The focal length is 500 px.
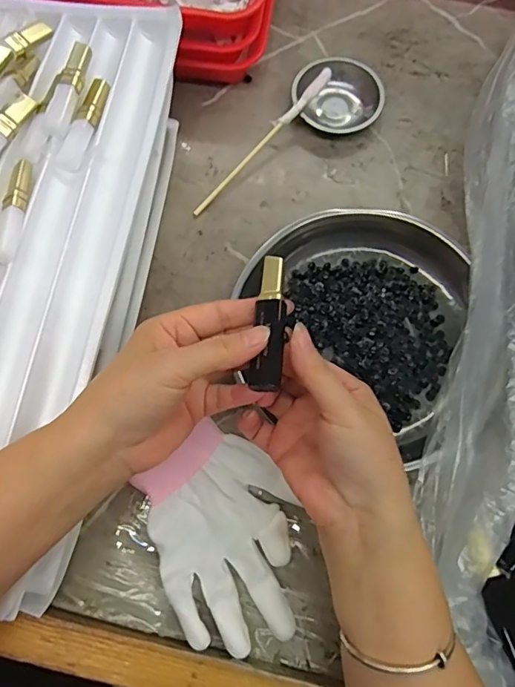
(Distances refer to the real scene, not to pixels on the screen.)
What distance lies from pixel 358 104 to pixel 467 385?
0.924ft

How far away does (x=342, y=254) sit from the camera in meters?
0.418

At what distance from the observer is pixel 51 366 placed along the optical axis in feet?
1.036

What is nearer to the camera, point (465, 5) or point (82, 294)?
point (82, 294)

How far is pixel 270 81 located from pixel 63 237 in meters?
0.268

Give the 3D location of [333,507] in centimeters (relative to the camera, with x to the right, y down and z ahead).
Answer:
(4.2, 9.0, 27.4)

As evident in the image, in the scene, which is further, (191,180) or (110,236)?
(191,180)

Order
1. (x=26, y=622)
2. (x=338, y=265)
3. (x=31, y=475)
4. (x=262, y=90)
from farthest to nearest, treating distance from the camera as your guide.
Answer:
(x=262, y=90), (x=338, y=265), (x=26, y=622), (x=31, y=475)

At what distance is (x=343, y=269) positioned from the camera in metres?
0.414

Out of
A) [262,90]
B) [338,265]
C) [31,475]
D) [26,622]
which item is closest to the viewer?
[31,475]

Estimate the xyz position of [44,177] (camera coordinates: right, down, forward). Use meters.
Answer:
(-0.146, -0.114, 0.341)

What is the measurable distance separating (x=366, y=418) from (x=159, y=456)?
120mm

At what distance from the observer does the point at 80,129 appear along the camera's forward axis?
350 millimetres

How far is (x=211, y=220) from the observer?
0.428m

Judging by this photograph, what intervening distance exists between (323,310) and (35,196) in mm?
226

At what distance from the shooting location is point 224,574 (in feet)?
1.115

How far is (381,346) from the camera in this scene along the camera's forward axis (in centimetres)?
39.3

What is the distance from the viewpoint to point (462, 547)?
308mm

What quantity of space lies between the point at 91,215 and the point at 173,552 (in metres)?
0.237

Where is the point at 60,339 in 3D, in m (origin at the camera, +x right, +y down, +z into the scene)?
(-0.126, -0.003, 0.318)

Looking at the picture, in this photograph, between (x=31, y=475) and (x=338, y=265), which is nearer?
(x=31, y=475)

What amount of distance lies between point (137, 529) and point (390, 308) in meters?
0.258

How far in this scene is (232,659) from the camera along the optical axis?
12.51 inches
